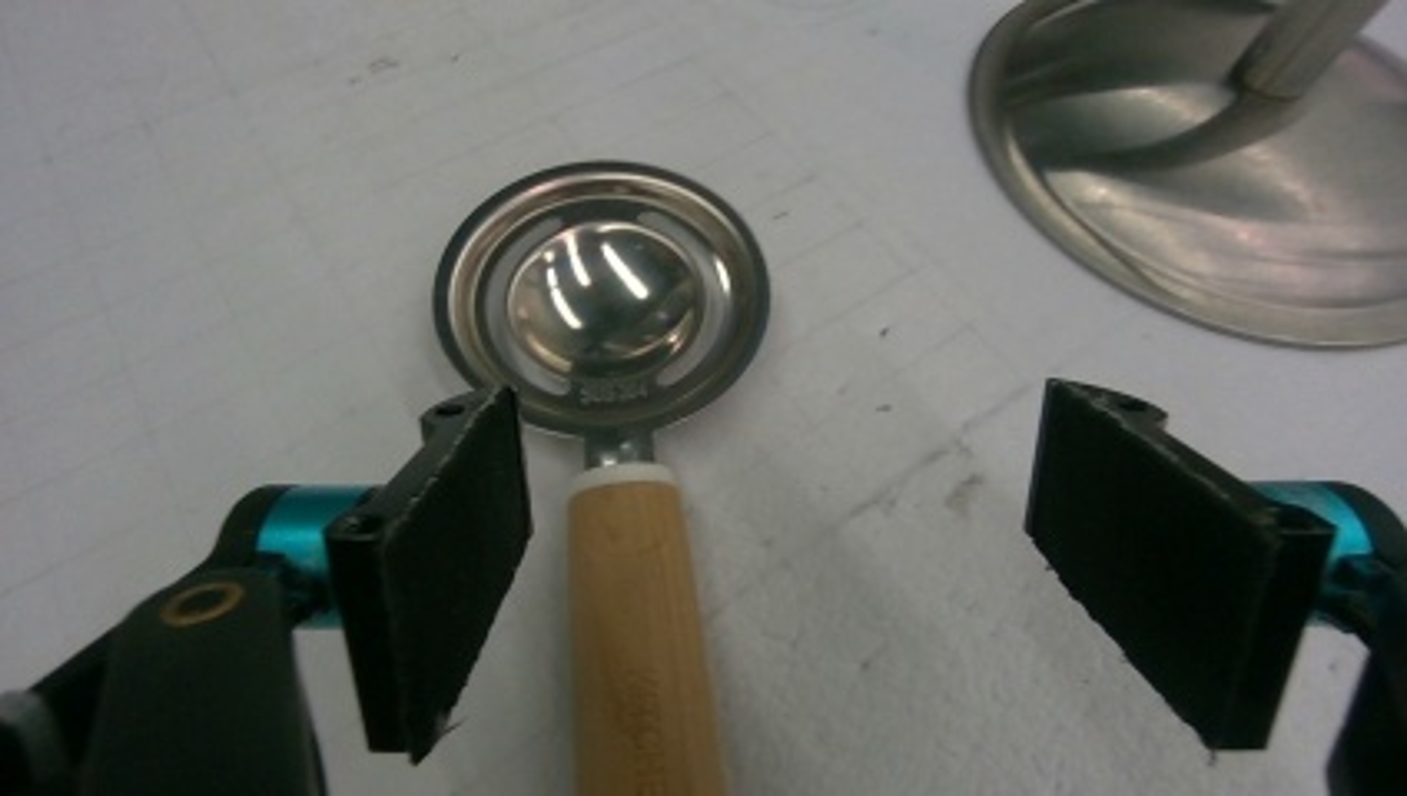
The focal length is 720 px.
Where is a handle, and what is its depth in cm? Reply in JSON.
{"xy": [648, 724], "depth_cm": 11.0}
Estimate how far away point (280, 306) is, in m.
0.169
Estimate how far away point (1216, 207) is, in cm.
18.7
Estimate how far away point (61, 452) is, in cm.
14.9
